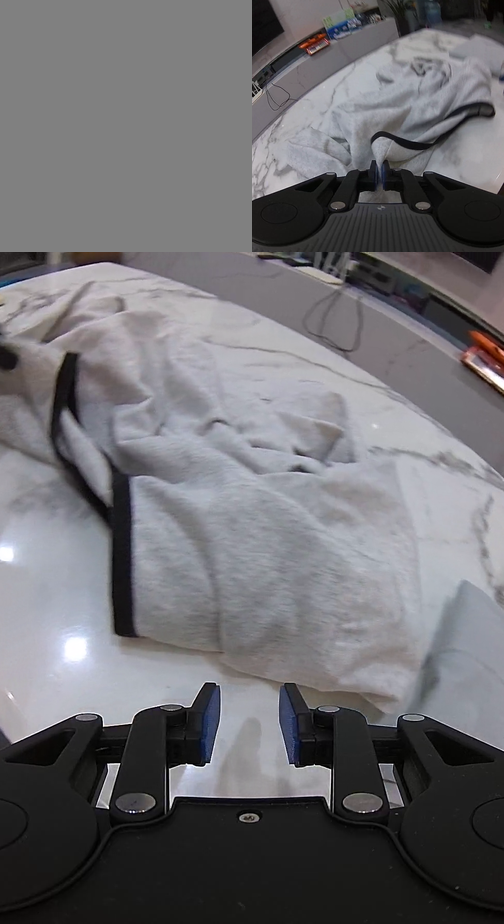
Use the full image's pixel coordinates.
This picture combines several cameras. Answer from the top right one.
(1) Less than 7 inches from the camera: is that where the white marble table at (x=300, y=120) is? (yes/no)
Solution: no
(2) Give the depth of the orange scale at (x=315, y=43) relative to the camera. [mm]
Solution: The depth is 1174 millimeters.
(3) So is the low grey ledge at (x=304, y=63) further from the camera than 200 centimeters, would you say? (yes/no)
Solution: no
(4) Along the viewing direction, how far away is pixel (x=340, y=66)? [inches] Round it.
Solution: The camera is 56 inches from pixel (x=340, y=66).
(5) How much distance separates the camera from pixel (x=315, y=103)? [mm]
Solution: Its depth is about 409 millimeters.
